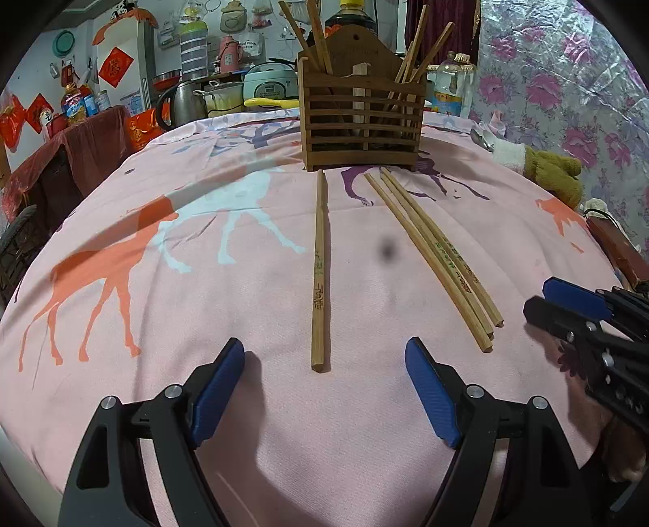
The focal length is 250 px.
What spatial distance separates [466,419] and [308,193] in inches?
8.70

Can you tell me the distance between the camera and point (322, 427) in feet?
0.306

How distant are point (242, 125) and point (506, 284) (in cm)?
58.7

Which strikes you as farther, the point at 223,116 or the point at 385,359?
the point at 223,116

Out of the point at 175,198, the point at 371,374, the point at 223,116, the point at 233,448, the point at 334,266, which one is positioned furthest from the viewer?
the point at 223,116

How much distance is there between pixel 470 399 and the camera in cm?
6.5

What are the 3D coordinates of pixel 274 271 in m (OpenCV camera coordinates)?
(-0.033, -0.003, 0.160)

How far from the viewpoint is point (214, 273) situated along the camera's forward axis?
157 millimetres

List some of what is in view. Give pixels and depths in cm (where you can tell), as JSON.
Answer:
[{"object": "olive plush toy", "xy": [548, 170]}, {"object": "rice cooker", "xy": [270, 83], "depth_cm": 68.1}, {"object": "red-brown box", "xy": [617, 247]}, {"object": "kettle", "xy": [187, 101], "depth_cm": 68.1}, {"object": "slatted wooden utensil holder", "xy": [361, 118], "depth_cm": 23.9}]

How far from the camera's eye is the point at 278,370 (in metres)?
0.113

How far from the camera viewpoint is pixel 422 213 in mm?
209

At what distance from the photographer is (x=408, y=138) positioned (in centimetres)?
26.5

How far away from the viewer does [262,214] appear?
20.7cm

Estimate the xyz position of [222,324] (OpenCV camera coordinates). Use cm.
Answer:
(-5.8, 2.7, 12.9)

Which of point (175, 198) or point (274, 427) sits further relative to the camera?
point (175, 198)

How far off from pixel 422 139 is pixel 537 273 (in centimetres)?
32.2

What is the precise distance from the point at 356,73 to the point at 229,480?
14.34 inches

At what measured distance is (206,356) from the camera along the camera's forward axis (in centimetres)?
11.5
